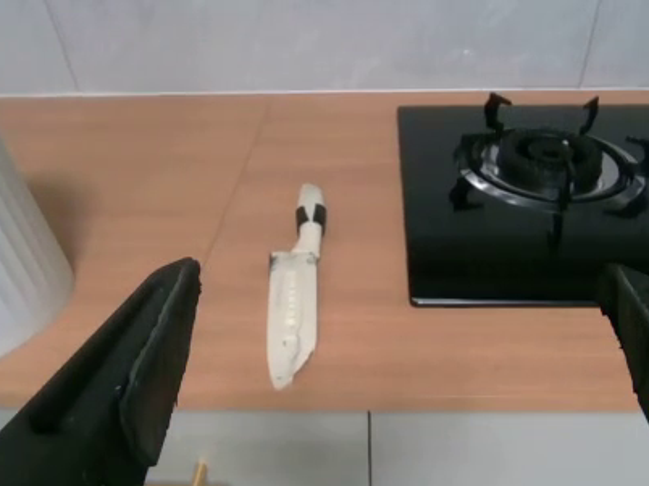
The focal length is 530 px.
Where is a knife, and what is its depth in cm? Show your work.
Location: (293, 299)
Edge pixels: (268, 284), (316, 288)
Span in pixels = sqrt((316 - 268)^2 + (288 - 284)^2) = 48 px
Real span: about 4.0 cm
Distance from the camera = focal length * real span / span in pixels = 530 * 4.0 / 48 = 44.2 cm
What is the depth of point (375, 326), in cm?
41.5
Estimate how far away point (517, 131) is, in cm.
61.7
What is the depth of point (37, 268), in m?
0.431
